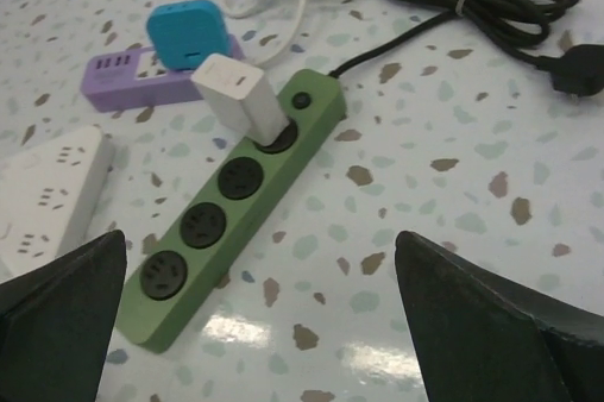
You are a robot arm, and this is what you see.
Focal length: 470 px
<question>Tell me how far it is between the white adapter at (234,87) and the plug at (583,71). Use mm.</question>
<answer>234 millimetres.</answer>
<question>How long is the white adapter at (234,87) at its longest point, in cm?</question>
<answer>7.7 centimetres.</answer>
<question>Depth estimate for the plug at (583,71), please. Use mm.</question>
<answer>310 millimetres.</answer>
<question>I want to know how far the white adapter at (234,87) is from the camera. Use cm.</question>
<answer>31.8 centimetres.</answer>
